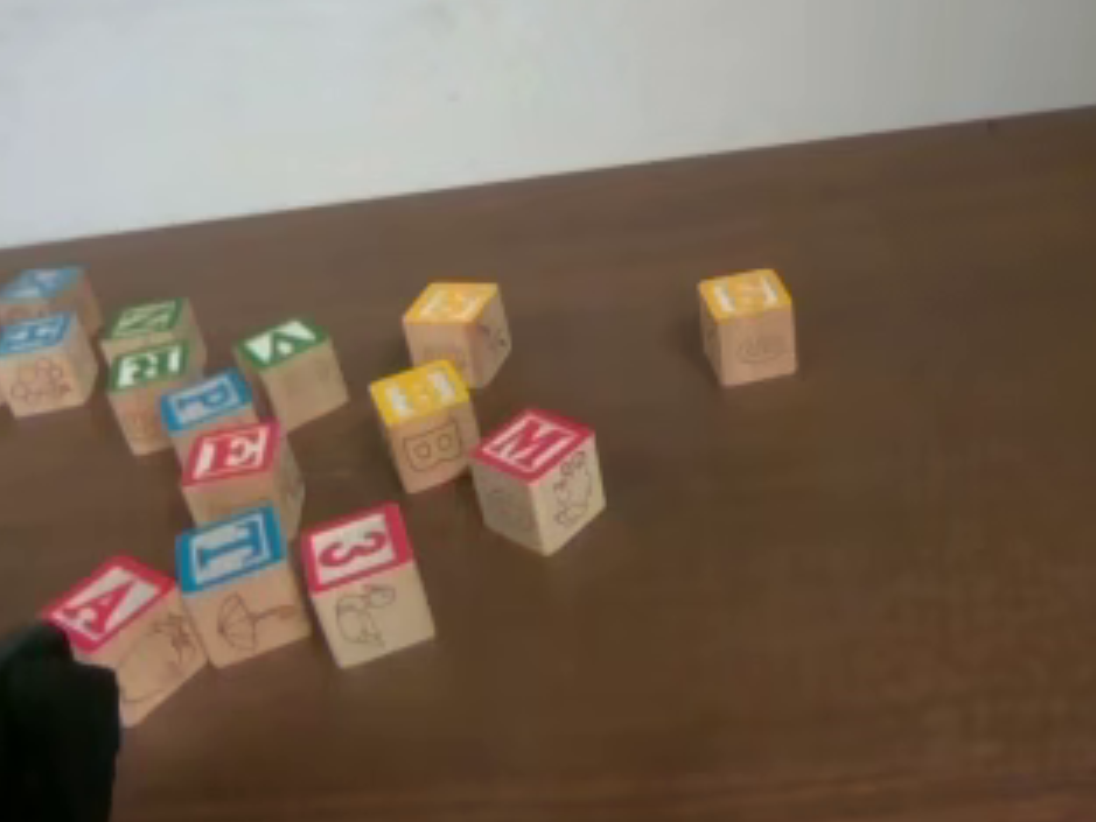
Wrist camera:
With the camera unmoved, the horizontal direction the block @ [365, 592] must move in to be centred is right.
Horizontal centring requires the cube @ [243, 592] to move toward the right.
